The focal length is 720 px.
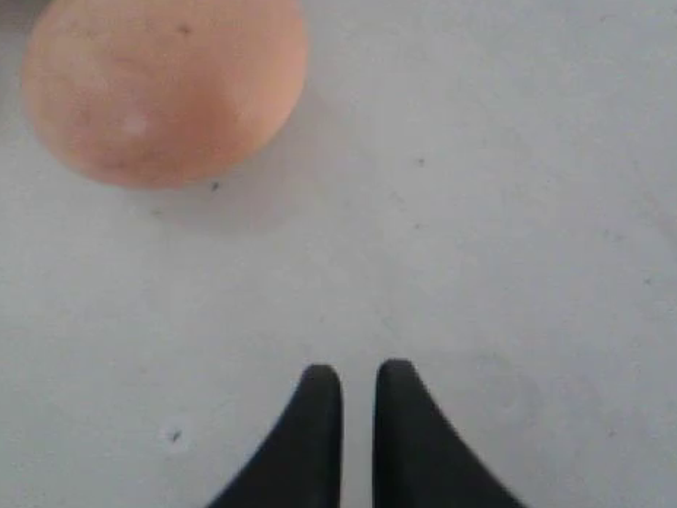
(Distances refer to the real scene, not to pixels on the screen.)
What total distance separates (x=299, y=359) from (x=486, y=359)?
0.132 feet

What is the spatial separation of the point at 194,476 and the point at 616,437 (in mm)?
88

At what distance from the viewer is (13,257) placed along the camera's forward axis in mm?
171

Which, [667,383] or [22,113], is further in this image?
[22,113]

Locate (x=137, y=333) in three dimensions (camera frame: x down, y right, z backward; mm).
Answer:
(18, -45, -164)

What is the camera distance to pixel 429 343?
0.153 m

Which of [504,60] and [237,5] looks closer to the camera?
[237,5]

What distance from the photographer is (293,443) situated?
3.56 inches

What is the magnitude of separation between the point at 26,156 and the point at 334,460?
12.3 cm

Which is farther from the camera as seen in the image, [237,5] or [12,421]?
[12,421]

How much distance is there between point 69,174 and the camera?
0.173 m

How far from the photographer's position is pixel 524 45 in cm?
16.1

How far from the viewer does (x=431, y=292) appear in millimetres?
155

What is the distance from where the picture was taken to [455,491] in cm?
8.0

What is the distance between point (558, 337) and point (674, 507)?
0.126ft

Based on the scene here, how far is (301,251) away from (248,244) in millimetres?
12

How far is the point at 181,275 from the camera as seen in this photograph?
0.164 m

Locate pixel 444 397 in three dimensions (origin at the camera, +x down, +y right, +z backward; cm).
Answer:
(3.1, 2.2, -15.1)

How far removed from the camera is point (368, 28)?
16.7 cm

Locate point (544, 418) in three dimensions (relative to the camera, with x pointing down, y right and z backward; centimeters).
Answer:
(3.4, 4.3, -14.7)

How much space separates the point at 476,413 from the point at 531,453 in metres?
0.013
